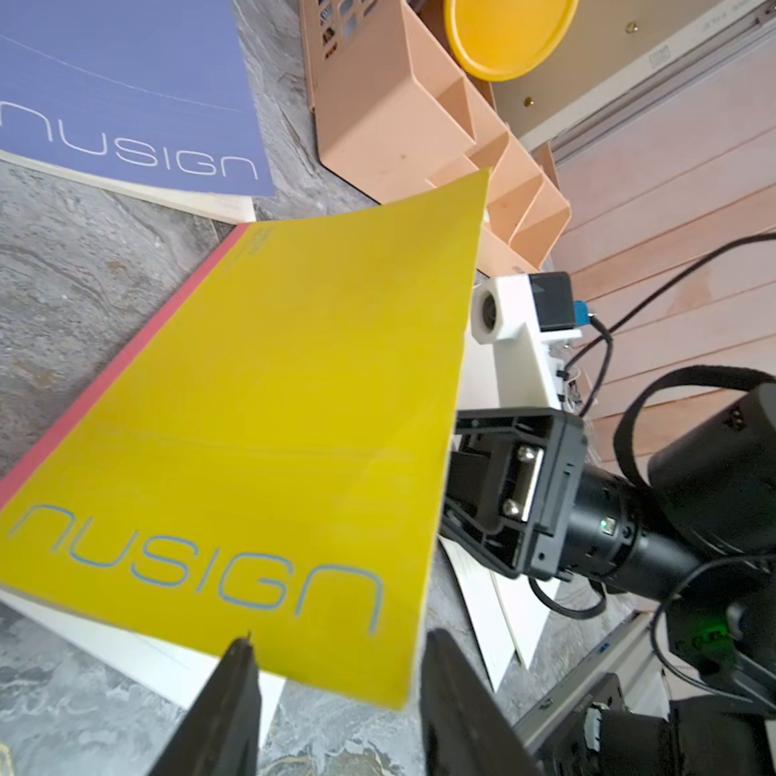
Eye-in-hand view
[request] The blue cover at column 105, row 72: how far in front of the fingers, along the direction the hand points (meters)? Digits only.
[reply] 0.212
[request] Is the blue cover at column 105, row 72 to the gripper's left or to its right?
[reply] left
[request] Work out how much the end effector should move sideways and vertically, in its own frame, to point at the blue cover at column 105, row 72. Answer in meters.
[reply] 0.120 to the left and 0.122 up
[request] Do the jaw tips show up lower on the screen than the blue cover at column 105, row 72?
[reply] yes
